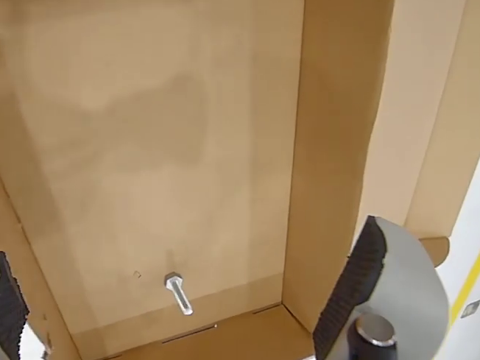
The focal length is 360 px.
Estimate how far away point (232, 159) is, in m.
0.254
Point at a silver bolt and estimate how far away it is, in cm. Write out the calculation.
Pixel: (177, 292)
Opposite edges: (171, 273), (184, 314)
Size in the image = √((184 - 171)² + (314 - 273)²) = 43 px
Real size ≈ 3.4 cm
Depth = focal length × real size / size in the image = 360 × 3.4 / 43 = 28.5 cm
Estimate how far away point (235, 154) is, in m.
0.253
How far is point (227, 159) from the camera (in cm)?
25.3
